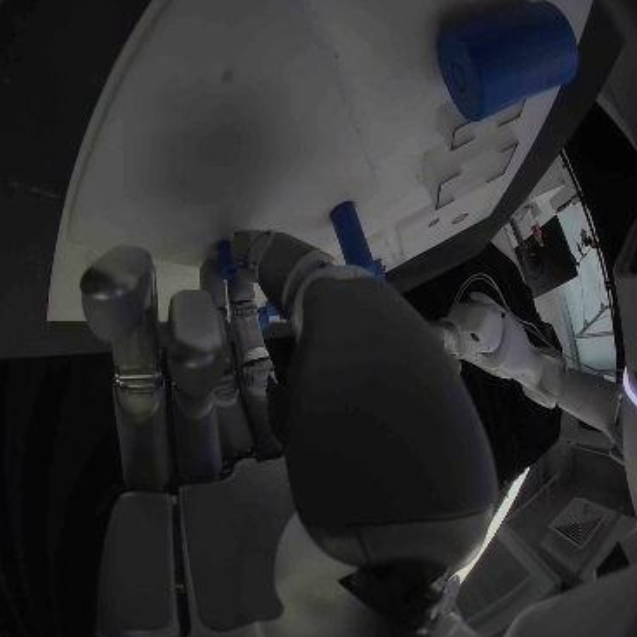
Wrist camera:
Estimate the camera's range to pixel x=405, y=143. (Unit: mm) 115 mm, roughly.
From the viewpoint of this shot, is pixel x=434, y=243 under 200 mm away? No.
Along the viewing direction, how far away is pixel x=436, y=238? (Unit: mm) I'd estimate 295 mm.
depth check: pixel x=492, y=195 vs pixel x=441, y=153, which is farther Pixel x=492, y=195 is further away.
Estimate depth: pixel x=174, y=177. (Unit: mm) Looks like 63 mm.
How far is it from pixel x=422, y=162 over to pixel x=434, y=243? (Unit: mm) Around 214 mm, point to point.
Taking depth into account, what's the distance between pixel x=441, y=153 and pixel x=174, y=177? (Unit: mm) Approximately 143 mm.
